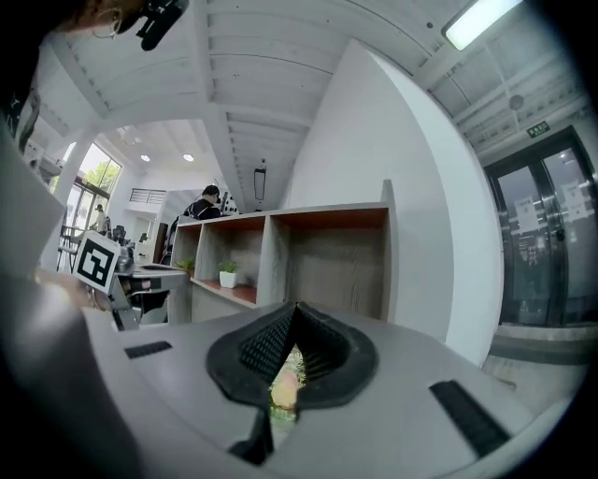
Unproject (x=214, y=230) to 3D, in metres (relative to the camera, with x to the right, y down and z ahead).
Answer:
(-0.322, -0.022, 0.488)

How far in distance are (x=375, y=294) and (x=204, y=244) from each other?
21.76 inches

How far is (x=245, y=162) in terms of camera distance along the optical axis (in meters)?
2.395

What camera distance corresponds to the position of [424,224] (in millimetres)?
245

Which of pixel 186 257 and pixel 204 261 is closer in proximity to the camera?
pixel 204 261

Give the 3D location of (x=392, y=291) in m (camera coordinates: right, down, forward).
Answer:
(0.140, 0.082, 0.181)

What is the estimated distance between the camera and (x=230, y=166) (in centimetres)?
240.1

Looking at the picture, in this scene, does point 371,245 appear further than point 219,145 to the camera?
No

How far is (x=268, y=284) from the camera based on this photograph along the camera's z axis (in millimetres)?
309

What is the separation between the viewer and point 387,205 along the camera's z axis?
0.687 feet

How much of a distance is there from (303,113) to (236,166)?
1777mm

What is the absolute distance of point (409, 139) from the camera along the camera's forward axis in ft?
0.905

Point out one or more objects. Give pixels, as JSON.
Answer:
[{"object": "flowers", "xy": [285, 375]}]

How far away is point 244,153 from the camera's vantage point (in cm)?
216.7

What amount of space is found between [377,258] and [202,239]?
549mm

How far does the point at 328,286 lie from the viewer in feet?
1.155

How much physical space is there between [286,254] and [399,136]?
47.8cm

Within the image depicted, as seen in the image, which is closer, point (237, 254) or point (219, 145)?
point (237, 254)
